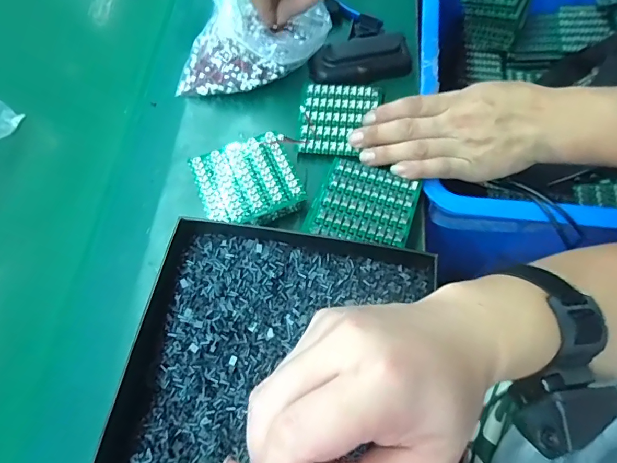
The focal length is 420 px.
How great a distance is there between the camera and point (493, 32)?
2.345 feet

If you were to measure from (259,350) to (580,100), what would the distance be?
32.5cm

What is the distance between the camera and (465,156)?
14.95 inches

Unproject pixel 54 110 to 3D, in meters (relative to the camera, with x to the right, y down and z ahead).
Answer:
(-0.621, -0.295, 1.026)

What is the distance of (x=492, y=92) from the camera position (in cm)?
37.6

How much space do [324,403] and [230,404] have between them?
0.141 m

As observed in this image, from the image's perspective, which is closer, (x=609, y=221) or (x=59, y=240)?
(x=609, y=221)

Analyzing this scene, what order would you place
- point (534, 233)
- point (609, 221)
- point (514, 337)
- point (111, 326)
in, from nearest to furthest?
point (514, 337)
point (609, 221)
point (534, 233)
point (111, 326)

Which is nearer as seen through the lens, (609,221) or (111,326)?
(609,221)

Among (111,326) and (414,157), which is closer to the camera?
(414,157)

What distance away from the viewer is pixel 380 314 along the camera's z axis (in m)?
0.200

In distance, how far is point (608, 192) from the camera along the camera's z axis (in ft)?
1.577

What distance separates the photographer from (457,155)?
0.380 metres

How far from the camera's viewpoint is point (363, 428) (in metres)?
0.158

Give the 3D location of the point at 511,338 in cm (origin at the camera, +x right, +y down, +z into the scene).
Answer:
(10.1, 5.4, 21.0)

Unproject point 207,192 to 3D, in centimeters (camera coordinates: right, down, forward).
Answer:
(-9.0, -3.5, 37.5)

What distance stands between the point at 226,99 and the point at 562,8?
0.672 m

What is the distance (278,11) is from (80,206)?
0.703 meters

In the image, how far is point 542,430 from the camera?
22.4 cm

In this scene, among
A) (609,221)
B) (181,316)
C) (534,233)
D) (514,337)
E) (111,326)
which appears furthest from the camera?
(111,326)

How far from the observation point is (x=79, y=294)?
853 millimetres

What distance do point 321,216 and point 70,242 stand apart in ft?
2.450

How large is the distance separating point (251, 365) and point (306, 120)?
9.68 inches
